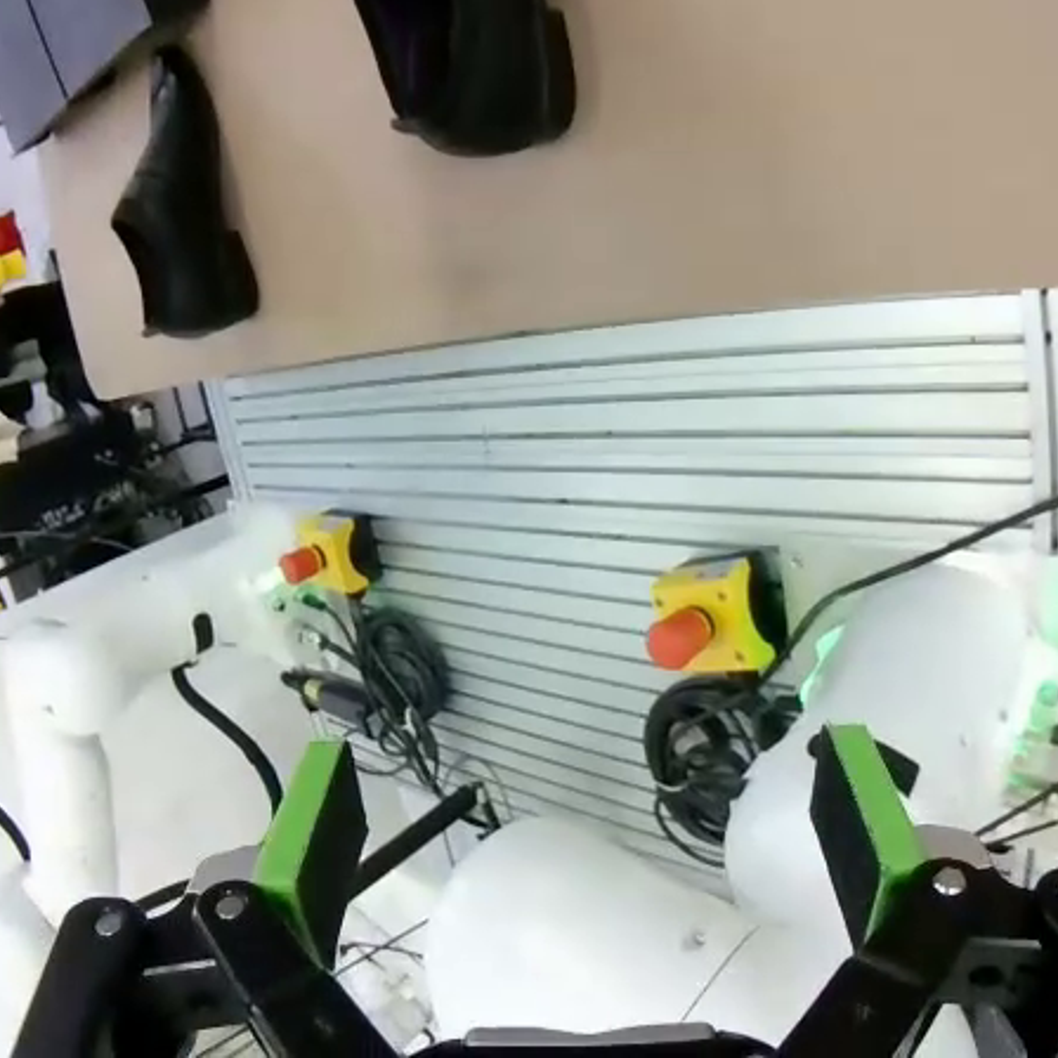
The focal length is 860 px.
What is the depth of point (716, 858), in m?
0.766
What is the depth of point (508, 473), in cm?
77.9
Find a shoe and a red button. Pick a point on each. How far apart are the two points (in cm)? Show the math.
Shoe: at (466, 31), depth ≈ 37.5 cm
Red button: at (686, 631), depth ≈ 59.5 cm
Offset in the image plane ≈ 34.5 cm
Depth offset = 59.5 - 37.5 = 22.0 cm
Total distance = √(offset in the image plane² + depth offset²) = √(34.5² + 22.0²) = 40.9 cm
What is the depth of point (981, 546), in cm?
51.9
